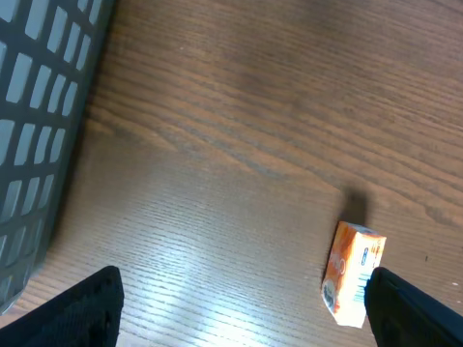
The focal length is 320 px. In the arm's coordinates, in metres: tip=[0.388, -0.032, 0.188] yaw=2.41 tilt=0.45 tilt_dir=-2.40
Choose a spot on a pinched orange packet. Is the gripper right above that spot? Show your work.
Pinched orange packet: at (359, 244)
Going straight down, the gripper lands at: (230, 208)
Gap right in the picture ≈ 0.099 m
Gap up in the picture ≈ -0.021 m
Picture right, in the arm's axes = (cos(yaw), sin(yaw)) = (cos(2.41), sin(2.41)) = (-0.744, 0.668)
Picture up, in the arm's axes = (-sin(yaw), cos(yaw)) = (-0.668, -0.744)
Move = gap right × picture right + gap up × picture up = 0.099 × (-0.744, 0.668) + (-0.021) × (-0.668, -0.744) = (-0.060, 0.082) m
New position = tip + move = (0.388, -0.032) + (-0.060, 0.082) = (0.328, 0.050) m
Distance to move = √((-0.060)² + 0.082²) = 0.102 m
Lined up (within 0.02 m)? 0.102 ≥ 0.02, so no
